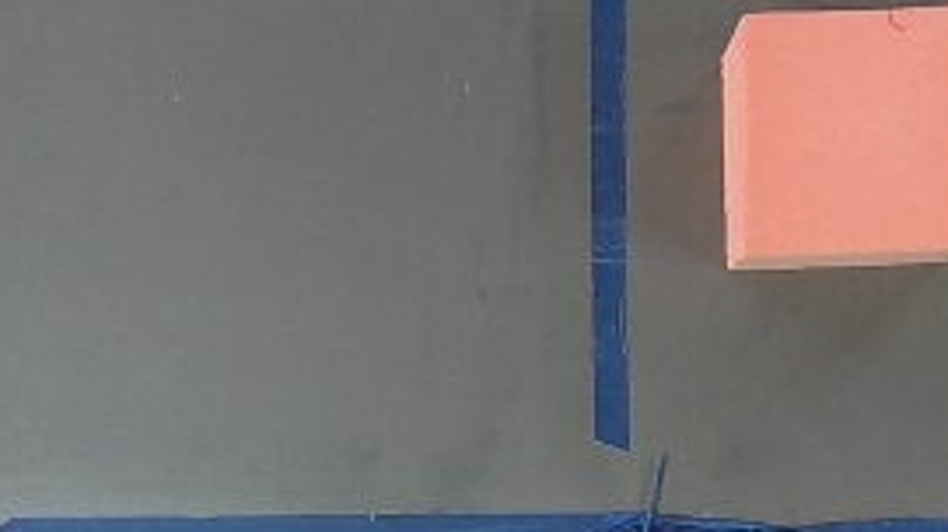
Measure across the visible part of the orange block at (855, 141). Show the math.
Physical size ≈ 6.2 cm
Edge pixels: (852, 11), (858, 263)
Size in the image = √((858 - 852)² + (263 - 11)²) = 252 px
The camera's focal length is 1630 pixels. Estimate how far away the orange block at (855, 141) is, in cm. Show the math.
Distance = focal length · physical size / size in the image = 1630 · 6.2 / 252 = 40.1 cm
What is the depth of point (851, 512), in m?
0.470
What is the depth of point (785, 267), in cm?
45.1
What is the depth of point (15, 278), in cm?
46.2
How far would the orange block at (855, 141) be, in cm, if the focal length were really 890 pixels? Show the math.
Distance = focal length · physical size / size in the image = 890 · 6.2 / 252 = 21.9 cm
